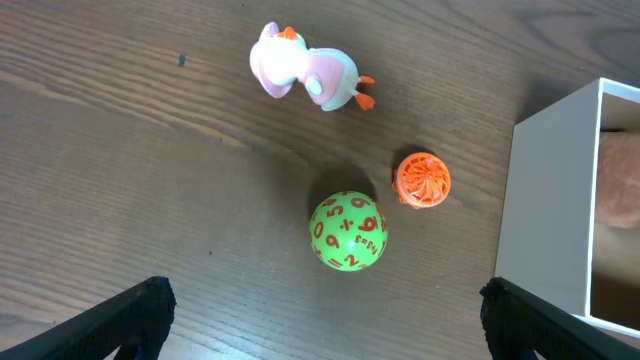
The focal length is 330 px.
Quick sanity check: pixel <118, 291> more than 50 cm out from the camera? no
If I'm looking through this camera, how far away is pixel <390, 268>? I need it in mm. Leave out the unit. 307
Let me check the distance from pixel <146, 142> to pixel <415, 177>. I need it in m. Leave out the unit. 0.256
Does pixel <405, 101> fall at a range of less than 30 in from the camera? yes
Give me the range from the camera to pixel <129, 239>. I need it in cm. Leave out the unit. 28.7
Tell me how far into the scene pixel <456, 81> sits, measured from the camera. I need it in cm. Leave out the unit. 35.9
